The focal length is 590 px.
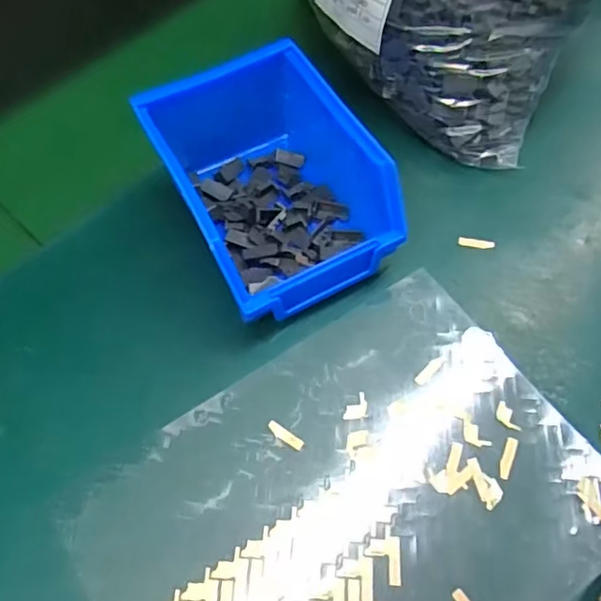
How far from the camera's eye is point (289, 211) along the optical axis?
0.376 metres

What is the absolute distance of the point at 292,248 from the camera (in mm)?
361

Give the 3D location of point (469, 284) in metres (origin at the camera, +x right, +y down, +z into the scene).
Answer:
(0.103, -0.010, 0.363)

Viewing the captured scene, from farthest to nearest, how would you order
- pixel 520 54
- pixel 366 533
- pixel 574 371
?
pixel 520 54
pixel 574 371
pixel 366 533

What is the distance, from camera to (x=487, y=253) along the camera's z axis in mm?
375

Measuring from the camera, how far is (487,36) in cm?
35.6

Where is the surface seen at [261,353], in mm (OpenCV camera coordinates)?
(-22, 30, 341)

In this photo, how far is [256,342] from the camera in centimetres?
34.4

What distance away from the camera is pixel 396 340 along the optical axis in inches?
13.56

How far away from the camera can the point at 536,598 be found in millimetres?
275

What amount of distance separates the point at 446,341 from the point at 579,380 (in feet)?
0.247

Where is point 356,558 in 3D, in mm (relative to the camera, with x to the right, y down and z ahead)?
(27, 126, 289)

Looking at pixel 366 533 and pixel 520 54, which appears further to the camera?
pixel 520 54

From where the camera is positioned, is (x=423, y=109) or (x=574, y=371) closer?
(x=574, y=371)

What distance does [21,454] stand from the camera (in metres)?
0.320

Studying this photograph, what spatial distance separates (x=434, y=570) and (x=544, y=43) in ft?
1.029

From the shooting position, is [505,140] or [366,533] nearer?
[366,533]

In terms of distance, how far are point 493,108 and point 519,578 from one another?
27.5cm

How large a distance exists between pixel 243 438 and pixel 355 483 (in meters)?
0.063

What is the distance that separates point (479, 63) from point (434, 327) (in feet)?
0.547

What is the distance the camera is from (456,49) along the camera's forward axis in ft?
1.188

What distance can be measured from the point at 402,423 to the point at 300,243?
122 millimetres

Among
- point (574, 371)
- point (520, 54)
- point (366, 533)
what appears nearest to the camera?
point (366, 533)
